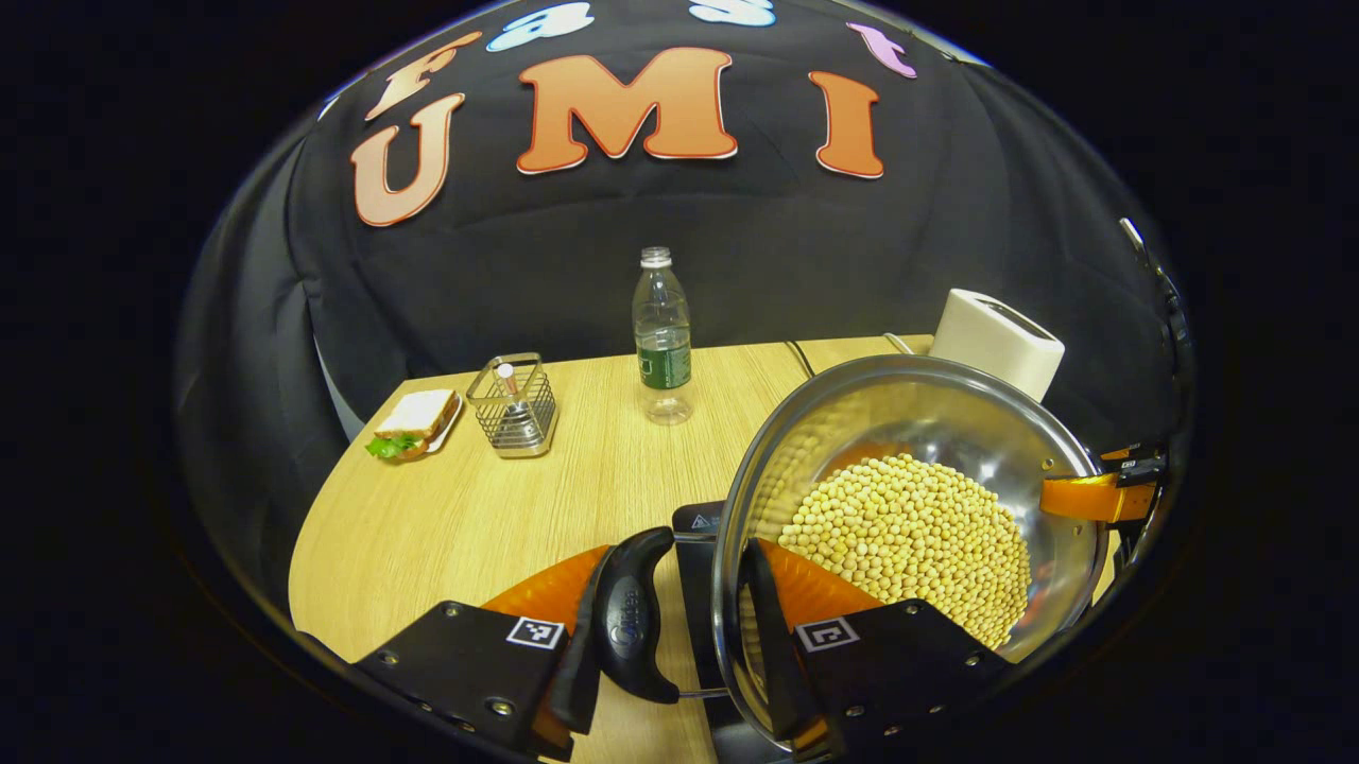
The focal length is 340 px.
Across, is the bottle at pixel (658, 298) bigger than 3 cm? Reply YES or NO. YES.
